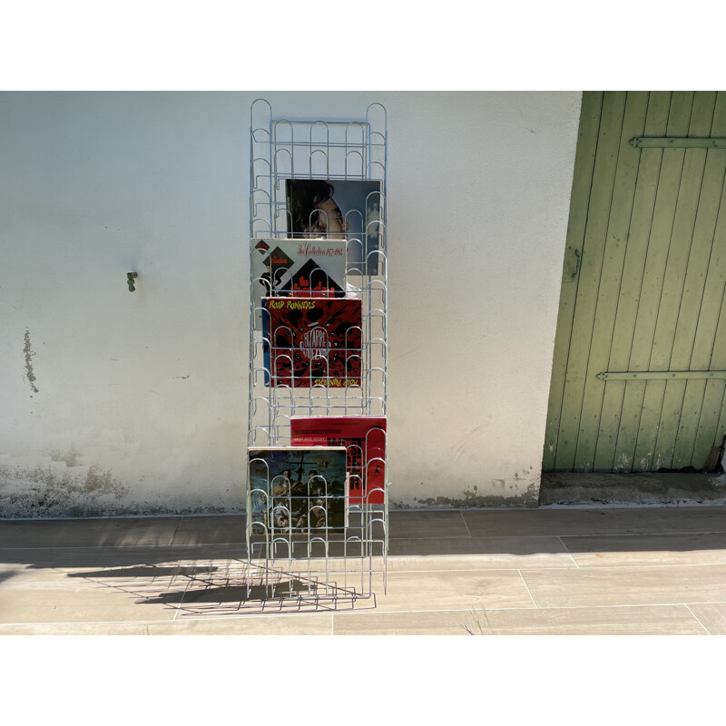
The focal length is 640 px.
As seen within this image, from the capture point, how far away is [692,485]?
3.03 metres

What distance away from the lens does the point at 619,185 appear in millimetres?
2676

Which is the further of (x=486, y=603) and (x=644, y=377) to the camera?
(x=644, y=377)

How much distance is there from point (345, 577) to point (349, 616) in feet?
0.77

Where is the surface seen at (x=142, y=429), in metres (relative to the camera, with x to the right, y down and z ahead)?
(-0.94, 0.28, 2.71)

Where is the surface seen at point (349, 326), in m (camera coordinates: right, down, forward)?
(-0.04, -0.12, 2.05)

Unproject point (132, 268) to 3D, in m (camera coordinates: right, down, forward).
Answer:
(-0.92, -0.38, 2.54)

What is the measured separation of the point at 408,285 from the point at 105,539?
162cm

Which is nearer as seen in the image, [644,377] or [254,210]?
[254,210]

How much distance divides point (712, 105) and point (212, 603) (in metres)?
2.75

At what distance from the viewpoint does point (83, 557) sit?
97.9 inches

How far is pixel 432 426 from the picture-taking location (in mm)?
2773

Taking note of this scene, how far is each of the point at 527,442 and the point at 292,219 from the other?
4.67 ft

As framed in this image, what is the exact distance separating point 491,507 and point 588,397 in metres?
0.69

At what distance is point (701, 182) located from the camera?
270 centimetres

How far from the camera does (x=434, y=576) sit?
7.79 feet

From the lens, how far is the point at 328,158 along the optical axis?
2447mm

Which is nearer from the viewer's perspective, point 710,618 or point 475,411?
point 710,618

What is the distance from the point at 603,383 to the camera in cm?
297

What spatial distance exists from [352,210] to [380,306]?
453mm

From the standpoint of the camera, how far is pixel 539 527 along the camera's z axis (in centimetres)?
272
